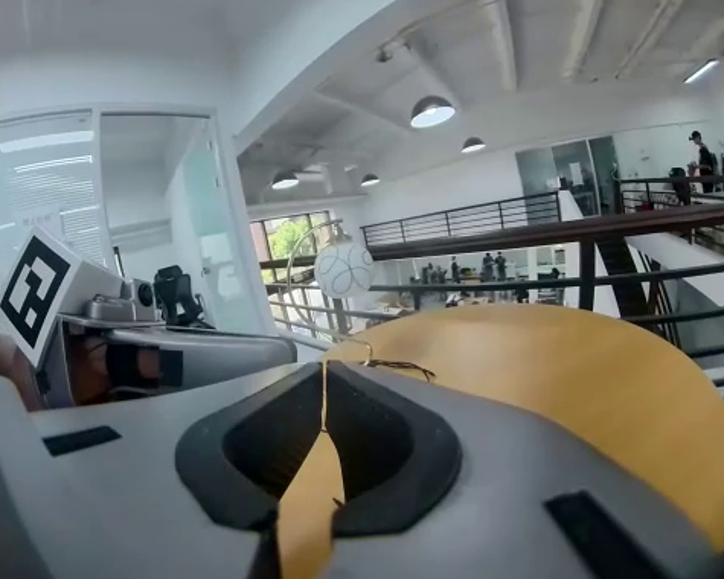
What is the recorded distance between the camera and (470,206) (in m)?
5.615

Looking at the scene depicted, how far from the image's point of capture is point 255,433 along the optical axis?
0.065 metres

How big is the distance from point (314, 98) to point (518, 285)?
409.9 cm

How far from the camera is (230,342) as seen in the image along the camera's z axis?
0.100 metres

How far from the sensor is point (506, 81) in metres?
3.297

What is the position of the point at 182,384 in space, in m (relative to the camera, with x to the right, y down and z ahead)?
(-0.081, 0.048, 0.087)

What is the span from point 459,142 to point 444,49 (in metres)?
2.558

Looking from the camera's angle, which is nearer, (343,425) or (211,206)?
(343,425)

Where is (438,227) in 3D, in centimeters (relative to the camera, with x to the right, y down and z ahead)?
(213.9, -164.9, 619.3)

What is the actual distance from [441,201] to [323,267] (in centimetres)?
637.3

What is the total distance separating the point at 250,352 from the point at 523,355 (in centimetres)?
64.7

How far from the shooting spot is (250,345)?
10.5 cm

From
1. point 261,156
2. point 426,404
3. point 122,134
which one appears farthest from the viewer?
point 261,156

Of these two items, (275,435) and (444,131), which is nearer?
(275,435)

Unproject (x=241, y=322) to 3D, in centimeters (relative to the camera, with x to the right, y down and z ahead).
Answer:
(-111.8, 33.9, 200.2)

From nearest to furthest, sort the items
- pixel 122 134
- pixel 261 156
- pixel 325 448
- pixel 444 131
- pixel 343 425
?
pixel 343 425 < pixel 325 448 < pixel 122 134 < pixel 261 156 < pixel 444 131

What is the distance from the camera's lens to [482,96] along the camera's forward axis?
3.869m

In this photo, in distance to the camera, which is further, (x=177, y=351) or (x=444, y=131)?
(x=444, y=131)

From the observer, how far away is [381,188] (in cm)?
616.0

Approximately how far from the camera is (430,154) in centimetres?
519.6

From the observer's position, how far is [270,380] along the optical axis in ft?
0.287

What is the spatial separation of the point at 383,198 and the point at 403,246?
570.0 centimetres

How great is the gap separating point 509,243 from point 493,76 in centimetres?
495.6
